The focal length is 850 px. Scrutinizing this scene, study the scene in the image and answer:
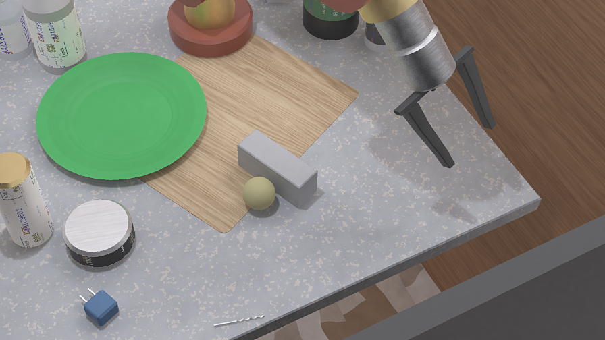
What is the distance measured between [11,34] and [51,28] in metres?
0.087

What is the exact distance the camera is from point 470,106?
1.524 m

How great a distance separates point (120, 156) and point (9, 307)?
0.811 ft

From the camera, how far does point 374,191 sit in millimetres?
1126

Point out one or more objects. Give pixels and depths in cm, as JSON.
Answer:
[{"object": "plate", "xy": [121, 115], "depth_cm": 118.8}, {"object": "can", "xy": [98, 233], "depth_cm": 103.5}]

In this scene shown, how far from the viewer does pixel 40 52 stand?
47.60 inches

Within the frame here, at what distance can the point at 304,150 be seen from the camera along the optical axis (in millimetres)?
1163

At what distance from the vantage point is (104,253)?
1.021 meters

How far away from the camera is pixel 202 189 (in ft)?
3.672

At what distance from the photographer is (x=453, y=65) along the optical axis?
958 mm

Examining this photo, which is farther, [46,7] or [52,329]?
[46,7]

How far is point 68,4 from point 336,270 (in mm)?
515

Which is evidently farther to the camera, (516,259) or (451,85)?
(451,85)

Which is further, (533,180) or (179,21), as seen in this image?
(533,180)

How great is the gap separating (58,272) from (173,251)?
14.1 centimetres

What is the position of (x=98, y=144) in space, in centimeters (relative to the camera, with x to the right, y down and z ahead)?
(-27.8, -3.5, 115.6)

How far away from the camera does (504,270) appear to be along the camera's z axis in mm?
597

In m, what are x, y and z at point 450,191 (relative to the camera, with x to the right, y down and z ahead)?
(0.197, 0.028, 1.130)
